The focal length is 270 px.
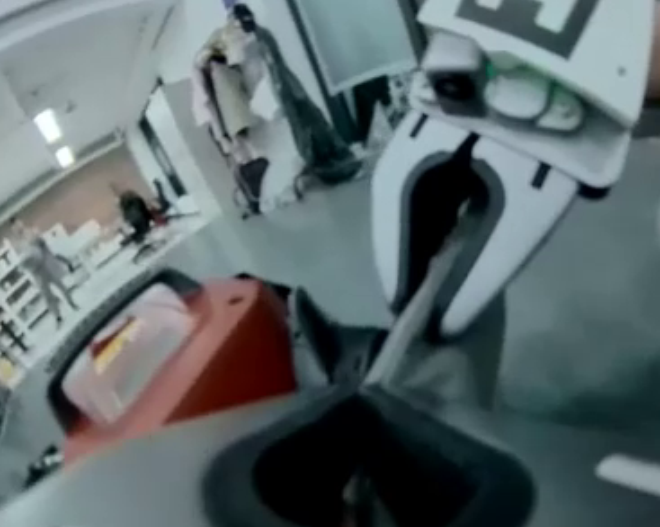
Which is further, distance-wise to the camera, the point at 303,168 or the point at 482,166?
the point at 303,168

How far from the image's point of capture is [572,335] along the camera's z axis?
1.329 ft

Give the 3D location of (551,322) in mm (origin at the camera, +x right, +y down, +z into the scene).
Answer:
(450, 127, 448)

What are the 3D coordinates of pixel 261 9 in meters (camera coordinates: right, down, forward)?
(-0.555, -1.890, 1.552)

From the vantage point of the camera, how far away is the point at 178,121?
244.4 cm

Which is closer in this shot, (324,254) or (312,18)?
(324,254)

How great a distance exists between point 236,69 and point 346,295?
2.214 meters

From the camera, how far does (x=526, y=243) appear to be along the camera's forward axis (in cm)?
10.0

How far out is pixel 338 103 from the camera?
2.123 metres

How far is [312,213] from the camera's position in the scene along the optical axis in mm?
1554

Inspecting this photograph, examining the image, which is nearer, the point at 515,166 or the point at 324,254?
the point at 515,166

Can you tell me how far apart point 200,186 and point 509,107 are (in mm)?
3343

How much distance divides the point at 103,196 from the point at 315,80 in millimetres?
5531

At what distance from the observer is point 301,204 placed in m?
1.781

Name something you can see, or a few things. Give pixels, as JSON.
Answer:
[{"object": "vacuum cleaner", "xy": [182, 357]}]

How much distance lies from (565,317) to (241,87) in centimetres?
253.1

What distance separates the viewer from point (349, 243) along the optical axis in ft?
3.492

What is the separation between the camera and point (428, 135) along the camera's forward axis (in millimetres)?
129
